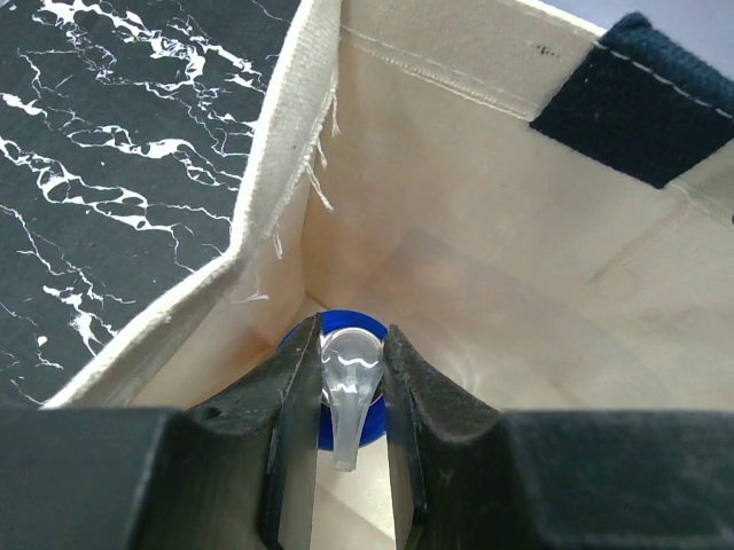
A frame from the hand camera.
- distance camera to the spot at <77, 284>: 298 millimetres
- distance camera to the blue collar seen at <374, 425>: 170 millimetres
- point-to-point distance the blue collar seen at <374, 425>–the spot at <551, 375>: 129 millimetres
